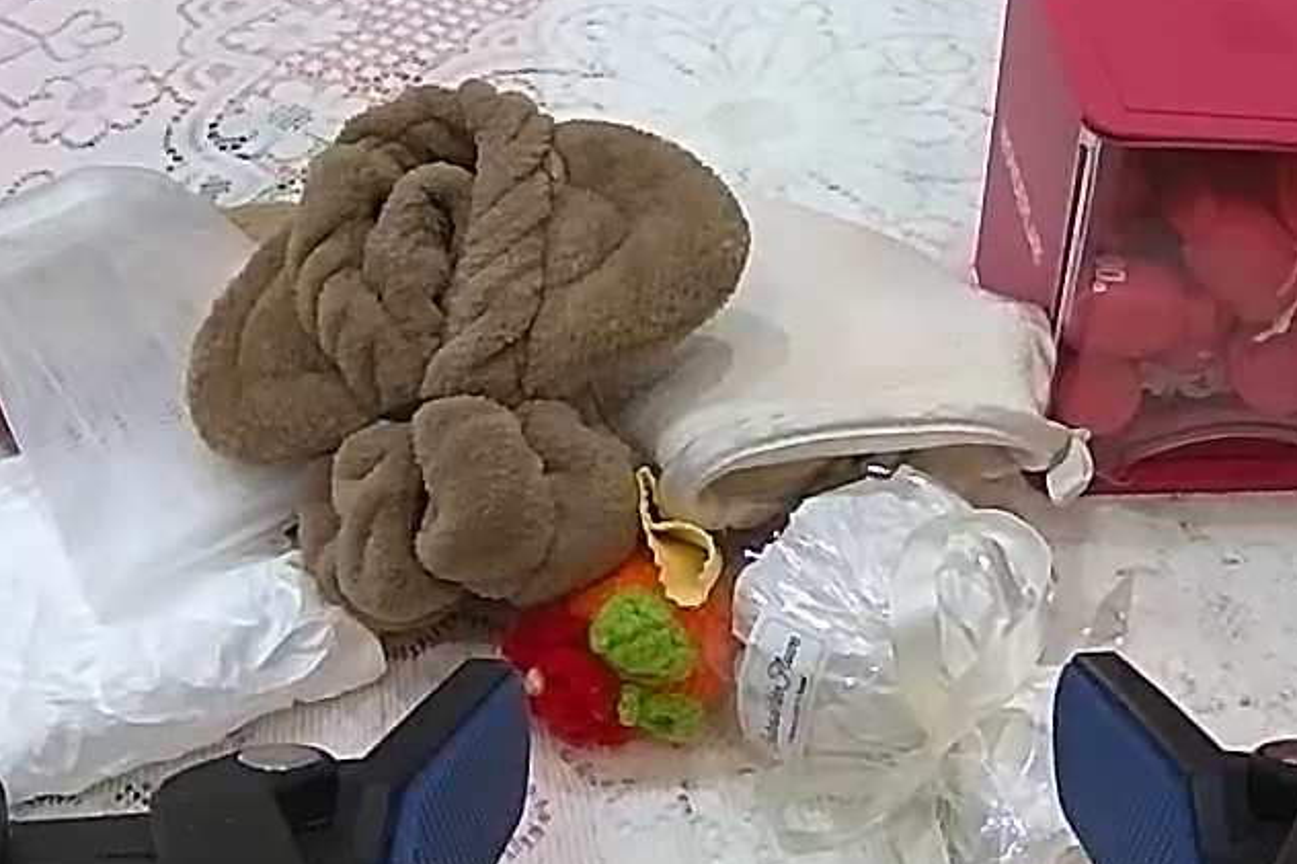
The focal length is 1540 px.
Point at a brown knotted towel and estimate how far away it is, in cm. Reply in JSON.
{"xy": [468, 321], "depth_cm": 33.5}
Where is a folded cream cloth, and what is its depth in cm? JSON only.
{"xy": [869, 351], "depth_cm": 36.2}
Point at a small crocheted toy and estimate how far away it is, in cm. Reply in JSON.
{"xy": [622, 649], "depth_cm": 32.0}
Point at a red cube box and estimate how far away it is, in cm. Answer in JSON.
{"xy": [1238, 208], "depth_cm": 37.6}
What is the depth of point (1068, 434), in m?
0.352
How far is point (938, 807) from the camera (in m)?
0.329
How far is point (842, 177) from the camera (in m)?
0.539
